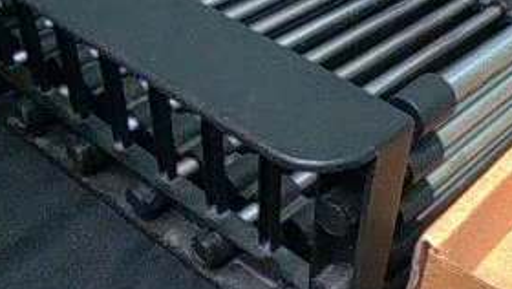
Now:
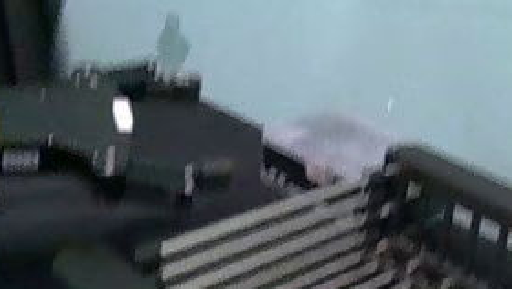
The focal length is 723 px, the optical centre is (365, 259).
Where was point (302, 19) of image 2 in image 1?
out of view
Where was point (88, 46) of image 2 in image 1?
out of view
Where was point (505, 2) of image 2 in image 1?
out of view
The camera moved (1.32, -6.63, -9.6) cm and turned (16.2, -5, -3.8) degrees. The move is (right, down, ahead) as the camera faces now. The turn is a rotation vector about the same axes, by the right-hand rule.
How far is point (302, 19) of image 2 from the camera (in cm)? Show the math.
In image 1: out of view, so can't triangulate
Depth by eye ≈ 69.6 cm
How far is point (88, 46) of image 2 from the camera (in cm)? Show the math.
In image 1: out of view, so can't triangulate
Depth by eye ≈ 102.4 cm
